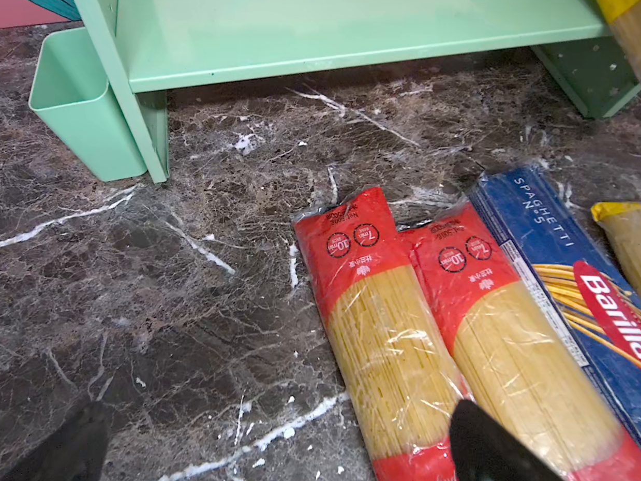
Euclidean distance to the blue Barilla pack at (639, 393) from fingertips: 0.290 metres
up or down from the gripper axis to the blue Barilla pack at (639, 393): down
